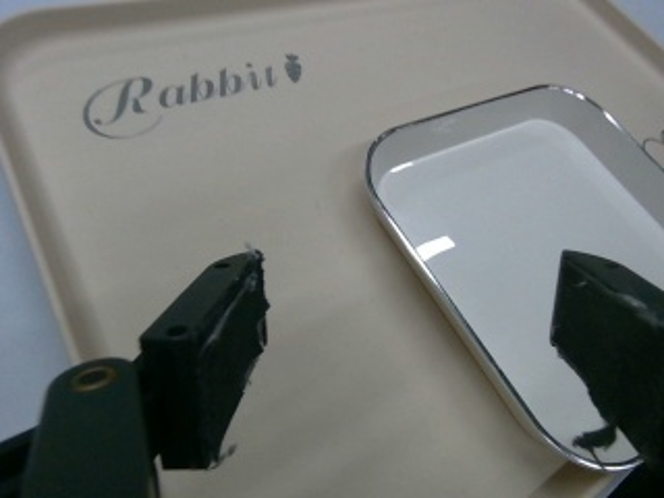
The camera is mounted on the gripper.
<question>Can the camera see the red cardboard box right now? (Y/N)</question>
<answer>N</answer>
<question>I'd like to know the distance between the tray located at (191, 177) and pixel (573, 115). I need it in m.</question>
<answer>Around 0.213 meters</answer>
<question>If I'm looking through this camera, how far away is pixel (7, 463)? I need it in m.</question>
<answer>Around 0.062 meters</answer>
